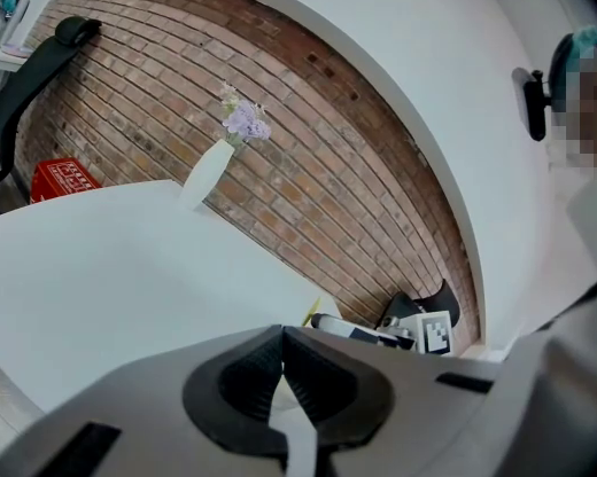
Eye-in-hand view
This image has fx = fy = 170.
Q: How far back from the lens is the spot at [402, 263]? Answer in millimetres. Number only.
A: 786
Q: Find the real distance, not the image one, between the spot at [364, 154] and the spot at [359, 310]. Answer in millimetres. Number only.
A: 732
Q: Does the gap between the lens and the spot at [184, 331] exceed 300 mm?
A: No.
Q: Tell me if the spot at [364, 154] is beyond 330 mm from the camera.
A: Yes.
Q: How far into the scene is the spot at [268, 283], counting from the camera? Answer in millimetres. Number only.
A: 466
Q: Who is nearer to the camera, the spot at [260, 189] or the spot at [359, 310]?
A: spot at [260, 189]
